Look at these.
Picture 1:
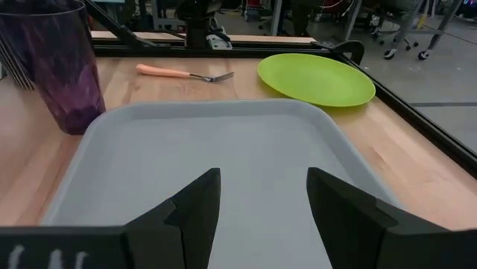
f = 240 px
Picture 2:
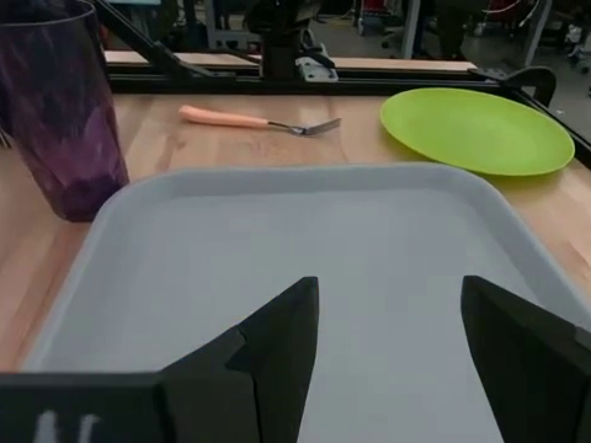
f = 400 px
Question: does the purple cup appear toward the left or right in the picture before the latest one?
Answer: Left

